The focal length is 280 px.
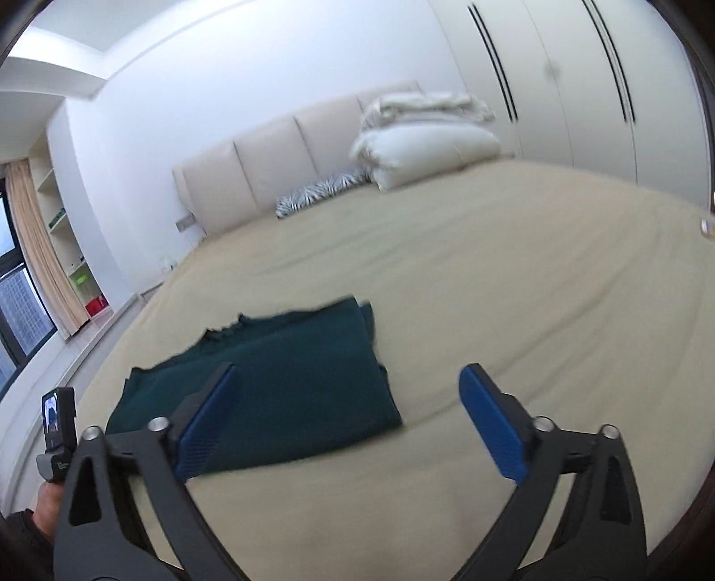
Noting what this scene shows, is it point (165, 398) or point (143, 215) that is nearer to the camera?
point (165, 398)

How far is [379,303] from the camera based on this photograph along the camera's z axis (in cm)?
44.8

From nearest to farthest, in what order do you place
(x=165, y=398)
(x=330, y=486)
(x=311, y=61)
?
(x=330, y=486), (x=165, y=398), (x=311, y=61)

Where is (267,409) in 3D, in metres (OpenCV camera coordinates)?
(-0.098, 0.143, 0.305)

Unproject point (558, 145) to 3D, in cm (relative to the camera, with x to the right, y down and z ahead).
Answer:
(126.9, -88.4, 113.7)

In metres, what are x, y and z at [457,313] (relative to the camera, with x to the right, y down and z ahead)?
(0.148, 0.030, 0.359)

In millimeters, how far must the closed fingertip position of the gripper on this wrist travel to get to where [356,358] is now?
220

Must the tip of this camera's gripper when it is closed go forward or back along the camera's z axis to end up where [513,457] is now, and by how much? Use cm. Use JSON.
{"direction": "back", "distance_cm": 6.9}

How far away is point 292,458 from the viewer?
0.244 metres

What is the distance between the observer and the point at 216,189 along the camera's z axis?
1.722 meters

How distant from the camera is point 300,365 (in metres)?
0.363

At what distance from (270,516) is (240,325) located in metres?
0.399

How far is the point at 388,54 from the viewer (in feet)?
5.348

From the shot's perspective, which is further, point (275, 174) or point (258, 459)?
point (275, 174)

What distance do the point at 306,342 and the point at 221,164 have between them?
1.788m

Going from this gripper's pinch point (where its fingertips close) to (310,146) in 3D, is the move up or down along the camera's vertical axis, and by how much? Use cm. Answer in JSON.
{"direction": "up", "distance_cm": 98.6}

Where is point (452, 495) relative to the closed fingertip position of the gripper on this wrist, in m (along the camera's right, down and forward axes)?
(0.082, 0.128, 0.038)

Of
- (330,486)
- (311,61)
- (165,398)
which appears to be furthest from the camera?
(311,61)

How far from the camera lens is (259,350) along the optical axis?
16.61 inches

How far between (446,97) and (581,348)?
153.3 centimetres

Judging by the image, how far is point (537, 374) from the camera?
227 mm

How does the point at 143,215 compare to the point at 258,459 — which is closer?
the point at 258,459

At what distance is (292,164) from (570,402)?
184.1 centimetres

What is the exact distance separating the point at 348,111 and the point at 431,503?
1985 millimetres

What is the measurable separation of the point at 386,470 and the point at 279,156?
183.7cm

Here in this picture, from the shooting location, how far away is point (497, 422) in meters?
0.074

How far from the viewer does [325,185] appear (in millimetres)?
1571
